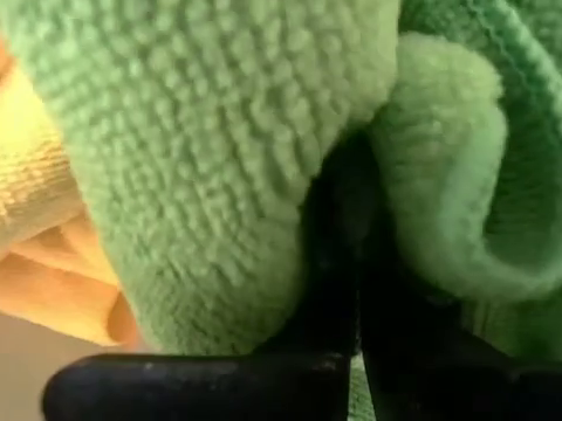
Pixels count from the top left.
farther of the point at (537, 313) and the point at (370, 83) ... The point at (537, 313).
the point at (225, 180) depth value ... 6.4 centimeters.
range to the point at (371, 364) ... 8.1 centimeters.
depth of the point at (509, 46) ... 6.8 centimeters.
